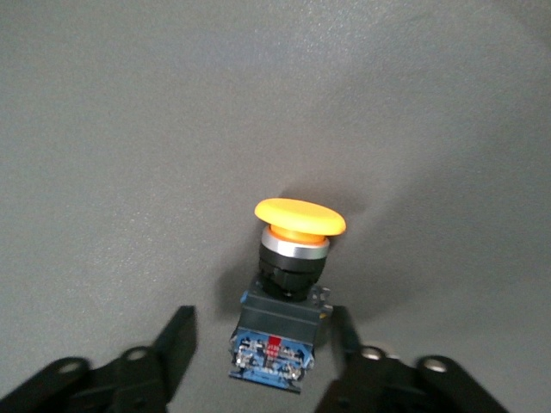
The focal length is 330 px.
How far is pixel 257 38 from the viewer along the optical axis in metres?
0.15

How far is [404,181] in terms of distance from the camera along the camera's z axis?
0.515ft

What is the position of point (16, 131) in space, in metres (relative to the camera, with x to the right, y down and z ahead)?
(-0.131, -0.038, 0.165)

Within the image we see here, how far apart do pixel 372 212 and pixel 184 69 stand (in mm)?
112

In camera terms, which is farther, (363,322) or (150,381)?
(363,322)

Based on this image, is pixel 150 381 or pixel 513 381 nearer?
pixel 150 381

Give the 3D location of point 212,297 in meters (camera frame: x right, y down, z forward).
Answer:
(-0.033, 0.046, 0.169)

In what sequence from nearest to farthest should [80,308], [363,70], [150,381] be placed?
1. [150,381]
2. [363,70]
3. [80,308]

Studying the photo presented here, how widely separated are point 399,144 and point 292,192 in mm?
55

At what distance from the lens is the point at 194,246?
0.17m

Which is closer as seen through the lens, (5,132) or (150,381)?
(150,381)

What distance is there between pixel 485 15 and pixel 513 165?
0.07 meters

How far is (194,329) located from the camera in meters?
0.15

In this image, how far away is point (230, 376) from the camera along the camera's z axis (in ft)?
0.48

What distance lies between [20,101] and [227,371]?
172 mm

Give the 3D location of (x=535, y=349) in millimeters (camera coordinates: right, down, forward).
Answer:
(127, 70, 163)

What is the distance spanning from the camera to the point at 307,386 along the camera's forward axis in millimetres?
172

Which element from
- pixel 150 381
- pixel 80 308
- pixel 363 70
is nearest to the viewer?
pixel 150 381

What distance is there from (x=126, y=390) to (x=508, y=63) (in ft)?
0.63

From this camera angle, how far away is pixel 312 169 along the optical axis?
15.9cm

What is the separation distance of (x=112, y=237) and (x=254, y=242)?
0.07 m

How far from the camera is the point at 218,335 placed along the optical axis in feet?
0.56

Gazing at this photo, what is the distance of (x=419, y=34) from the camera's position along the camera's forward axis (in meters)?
0.15
